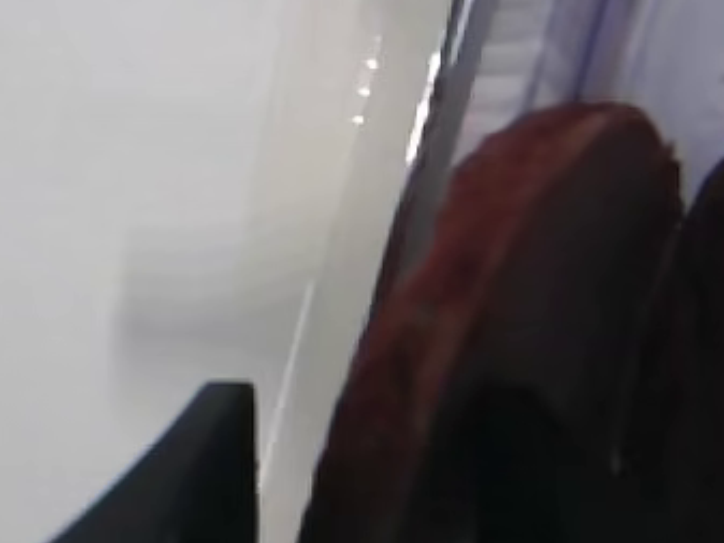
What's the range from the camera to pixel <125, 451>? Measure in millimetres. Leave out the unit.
197
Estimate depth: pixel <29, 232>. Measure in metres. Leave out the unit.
0.186
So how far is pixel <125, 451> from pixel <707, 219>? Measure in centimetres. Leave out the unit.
11.2
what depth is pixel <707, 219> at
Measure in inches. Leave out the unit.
6.4
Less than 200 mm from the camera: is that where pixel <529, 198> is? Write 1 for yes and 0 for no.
1
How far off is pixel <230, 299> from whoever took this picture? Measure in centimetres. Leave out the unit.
18.9
